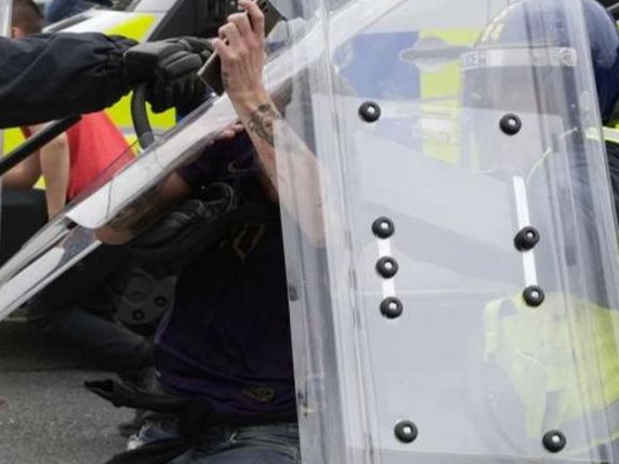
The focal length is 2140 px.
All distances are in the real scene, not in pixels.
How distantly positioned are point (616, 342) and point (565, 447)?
19 centimetres

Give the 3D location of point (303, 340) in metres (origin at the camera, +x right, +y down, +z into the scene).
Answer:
(-0.01, 0.17, 3.31)

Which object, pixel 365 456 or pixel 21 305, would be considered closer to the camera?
pixel 365 456

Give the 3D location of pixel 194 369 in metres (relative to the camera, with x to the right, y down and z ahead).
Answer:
(-0.22, 0.26, 4.07)

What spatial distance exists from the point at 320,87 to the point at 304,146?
10 cm

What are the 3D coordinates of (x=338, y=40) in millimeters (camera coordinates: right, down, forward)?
(46, -306, 3426)

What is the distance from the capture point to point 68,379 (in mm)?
8837

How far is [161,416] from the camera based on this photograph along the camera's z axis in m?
4.09

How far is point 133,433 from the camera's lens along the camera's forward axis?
7661 millimetres

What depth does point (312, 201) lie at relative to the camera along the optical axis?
3.37 meters

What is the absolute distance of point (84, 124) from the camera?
7149 millimetres

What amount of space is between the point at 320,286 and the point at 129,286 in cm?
152

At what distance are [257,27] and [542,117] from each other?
501 millimetres

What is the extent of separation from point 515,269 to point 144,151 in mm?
779

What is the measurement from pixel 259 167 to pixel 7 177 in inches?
165

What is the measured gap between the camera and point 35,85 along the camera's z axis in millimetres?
3633

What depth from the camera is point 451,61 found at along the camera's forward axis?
11.3 ft

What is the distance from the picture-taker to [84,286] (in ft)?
18.2

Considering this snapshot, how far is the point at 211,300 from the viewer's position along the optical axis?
408 cm
